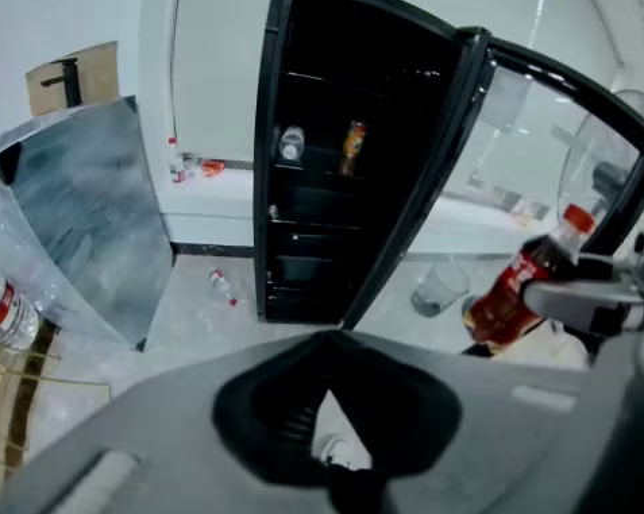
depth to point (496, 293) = 16cm
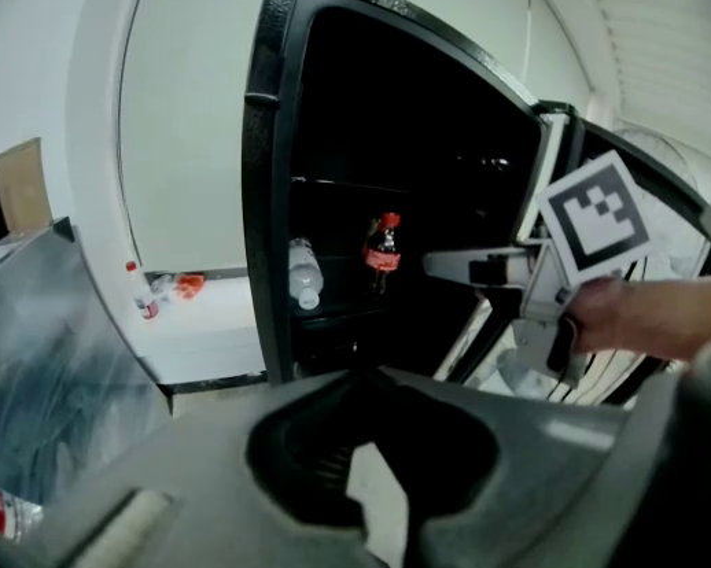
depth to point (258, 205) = 14cm
